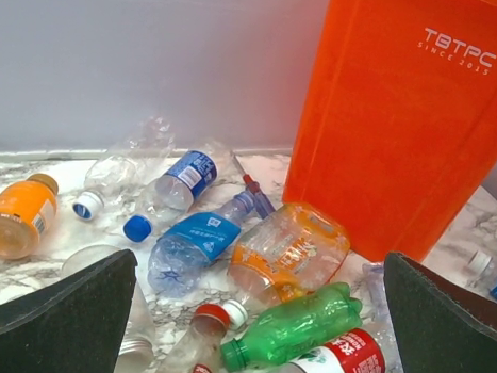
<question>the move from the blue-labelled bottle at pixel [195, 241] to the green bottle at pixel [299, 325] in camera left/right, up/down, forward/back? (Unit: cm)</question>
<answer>Right by 12.2 centimetres / down by 8.4 centimetres / back by 5.9 centimetres.</answer>
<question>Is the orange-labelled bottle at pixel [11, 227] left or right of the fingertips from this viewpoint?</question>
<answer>Left.</answer>
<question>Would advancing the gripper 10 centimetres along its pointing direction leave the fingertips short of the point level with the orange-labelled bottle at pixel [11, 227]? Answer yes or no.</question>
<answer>Yes.</answer>
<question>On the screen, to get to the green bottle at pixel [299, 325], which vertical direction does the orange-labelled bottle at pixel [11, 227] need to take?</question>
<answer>Down.</answer>
